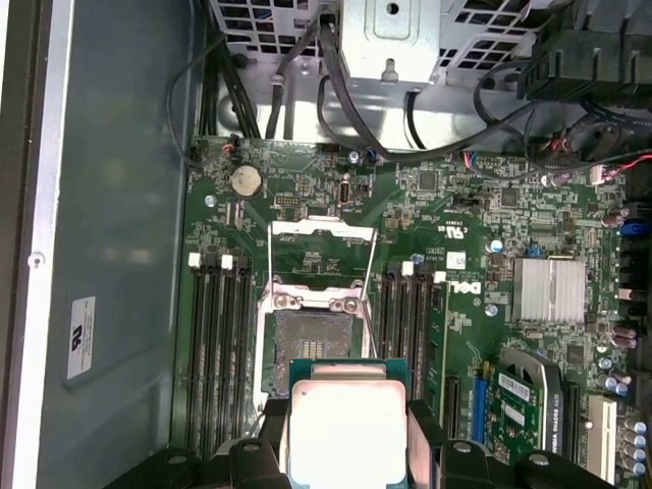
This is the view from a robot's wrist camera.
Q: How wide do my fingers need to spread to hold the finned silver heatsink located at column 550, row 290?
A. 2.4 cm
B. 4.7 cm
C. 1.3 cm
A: B
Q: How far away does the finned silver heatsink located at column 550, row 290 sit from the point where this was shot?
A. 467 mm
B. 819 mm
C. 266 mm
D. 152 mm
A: C
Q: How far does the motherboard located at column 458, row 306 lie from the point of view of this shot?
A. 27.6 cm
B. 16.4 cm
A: A
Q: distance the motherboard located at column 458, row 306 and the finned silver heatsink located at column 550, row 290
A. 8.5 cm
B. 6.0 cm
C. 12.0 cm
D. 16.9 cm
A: B
